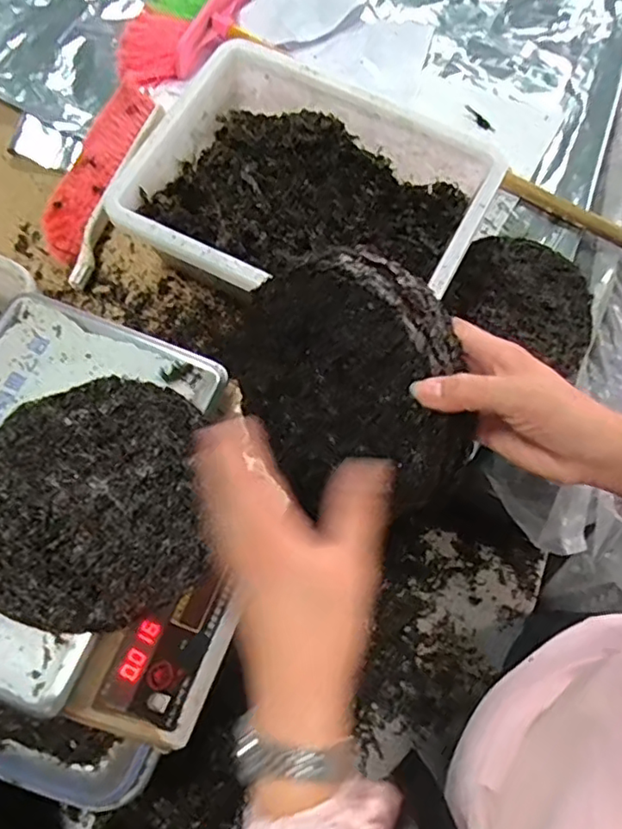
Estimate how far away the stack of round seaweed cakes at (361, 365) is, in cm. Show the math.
Edges: (293, 265), (429, 502)
Real size: about 20.4 cm
Size in the image = sqrt((429 - 293)^2 + (502 - 265)^2) = 273 px
Focal length: about 590 px
Distance from the camera = focal length * real size / size in the image = 590 * 20.4 / 273 = 44.1 cm
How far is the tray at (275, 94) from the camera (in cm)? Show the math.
Edges: (156, 125), (461, 261)
Real size: about 37.7 cm
Size in the image = sqrt((461 - 156)^2 + (261 - 125)^2) = 334 px
Distance from the camera = focal length * real size / size in the image = 590 * 37.7 / 334 = 66.6 cm
